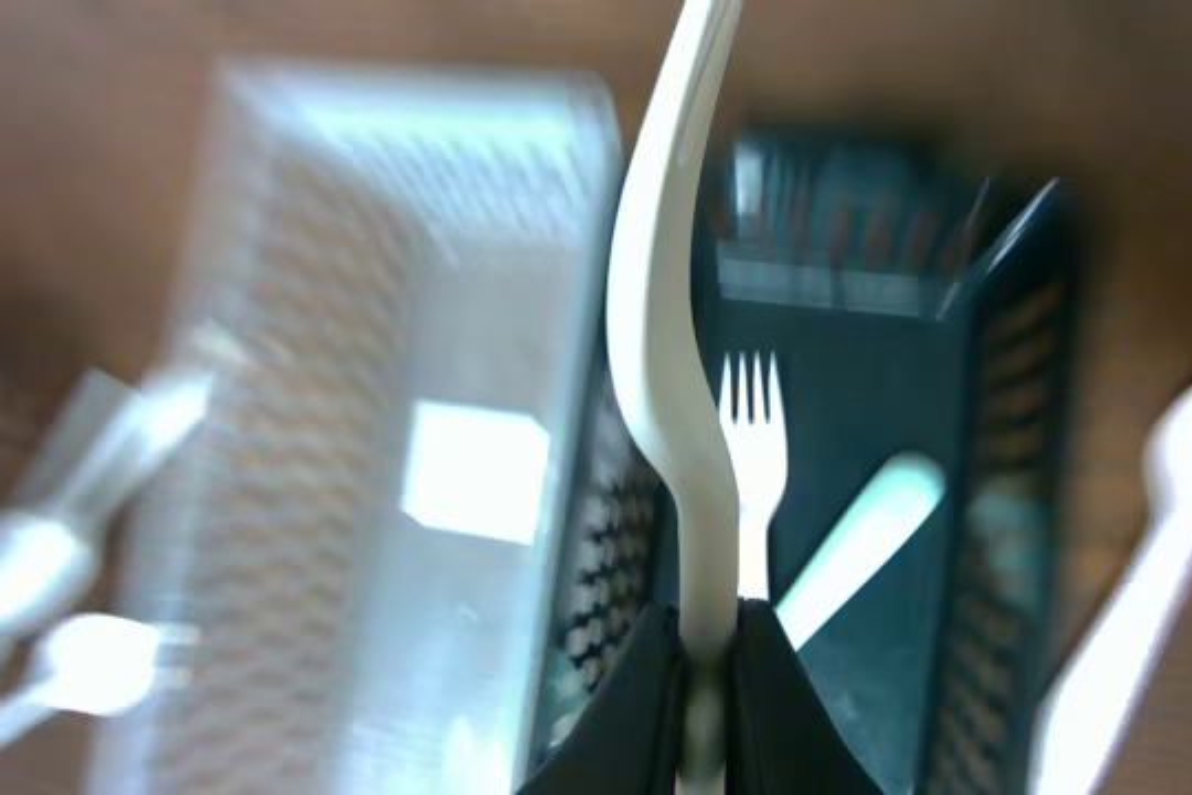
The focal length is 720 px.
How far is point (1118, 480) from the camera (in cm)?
24.7
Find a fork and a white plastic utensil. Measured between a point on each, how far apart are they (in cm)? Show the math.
Fork: pixel (753, 431), depth ≈ 26.6 cm
White plastic utensil: pixel (895, 504), depth ≈ 25.5 cm
Difference across the image ≈ 5.6 cm
Depth difference = 26.6 - 25.5 = 1.1 cm
Distance = √(difference across the image² + depth difference²) = √(5.6² + 1.1²) = 5.7 cm
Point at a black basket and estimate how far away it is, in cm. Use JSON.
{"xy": [886, 268], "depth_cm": 24.8}
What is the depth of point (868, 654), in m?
0.252
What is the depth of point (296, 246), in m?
0.315
